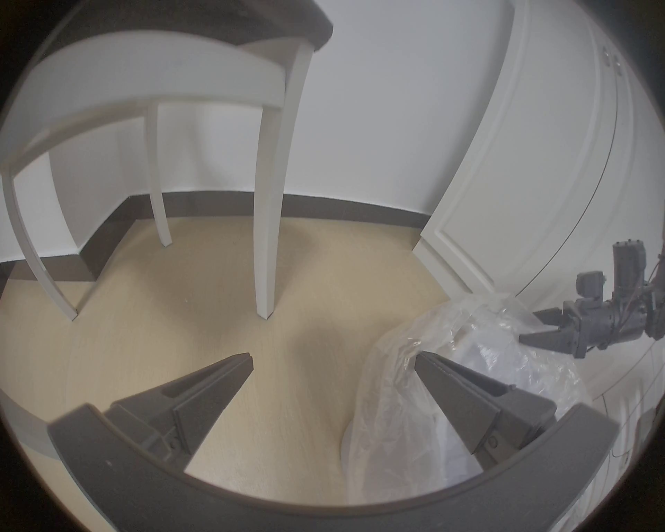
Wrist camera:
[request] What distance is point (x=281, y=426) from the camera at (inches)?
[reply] Approx. 8.4 inches
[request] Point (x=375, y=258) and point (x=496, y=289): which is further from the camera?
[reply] Point (x=375, y=258)
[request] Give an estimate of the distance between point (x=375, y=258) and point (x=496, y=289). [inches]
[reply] Approx. 15.8 inches
